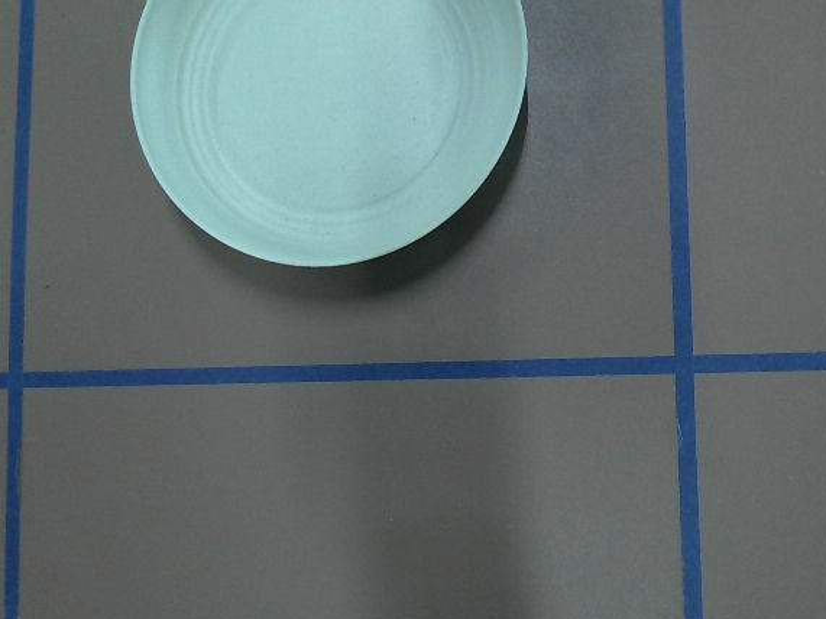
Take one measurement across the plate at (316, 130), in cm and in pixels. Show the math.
Actual size ≈ 21.5 cm
Edge pixels: (138, 133), (511, 133)
Size in pixels = 511 - 138 = 373 px
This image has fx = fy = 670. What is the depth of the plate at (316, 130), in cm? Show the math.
Distance = focal length · actual size / size in pixels = 670 · 21.5 / 373 = 38.6 cm
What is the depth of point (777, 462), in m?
0.368
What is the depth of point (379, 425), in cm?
39.3
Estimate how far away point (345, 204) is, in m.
0.393
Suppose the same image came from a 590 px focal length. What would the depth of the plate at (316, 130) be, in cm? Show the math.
Distance = focal length · actual size / size in pixels = 590 · 21.5 / 373 = 34.0 cm
